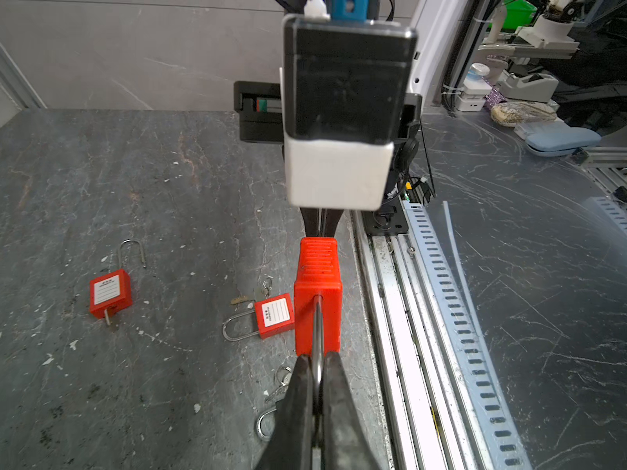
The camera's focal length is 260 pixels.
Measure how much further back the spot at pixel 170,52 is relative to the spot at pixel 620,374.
about 276 millimeters
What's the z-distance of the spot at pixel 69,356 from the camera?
about 313 millimeters
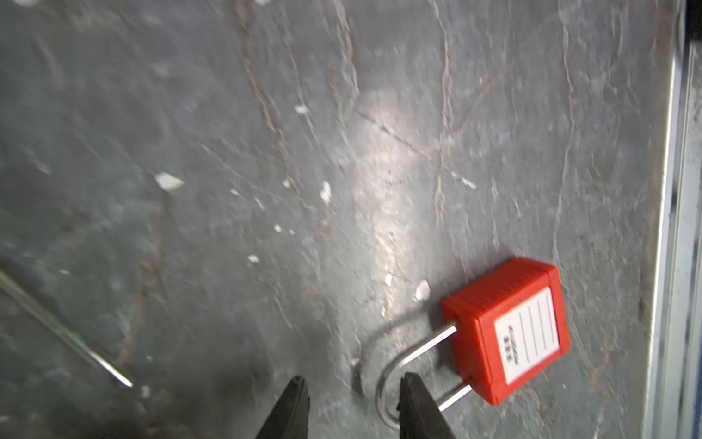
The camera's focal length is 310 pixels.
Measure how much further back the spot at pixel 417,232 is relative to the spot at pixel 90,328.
about 34 millimeters
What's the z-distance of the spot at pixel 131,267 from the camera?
about 90 millimeters
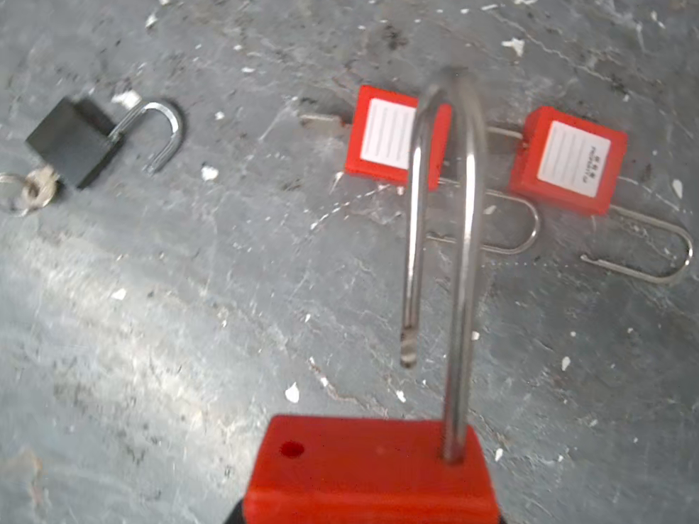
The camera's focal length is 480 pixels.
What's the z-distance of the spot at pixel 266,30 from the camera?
about 240 millimeters
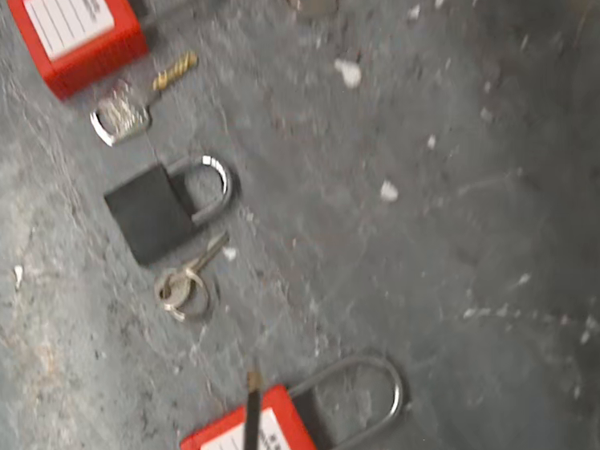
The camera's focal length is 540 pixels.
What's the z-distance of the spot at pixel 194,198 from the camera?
about 231 millimeters
